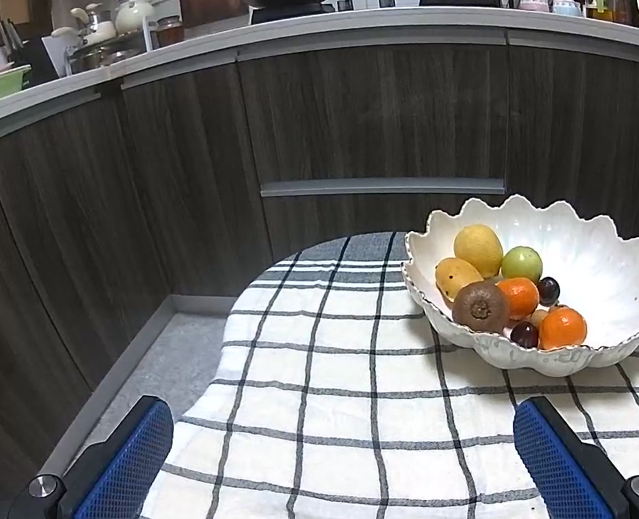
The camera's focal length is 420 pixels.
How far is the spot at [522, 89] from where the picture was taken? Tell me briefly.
Around 75.1 centimetres.
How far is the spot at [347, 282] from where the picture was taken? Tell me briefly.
Around 49.9 centimetres.
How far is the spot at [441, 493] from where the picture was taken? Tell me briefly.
Around 24.7 centimetres.
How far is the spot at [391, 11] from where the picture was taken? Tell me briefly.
Around 72.0 centimetres.
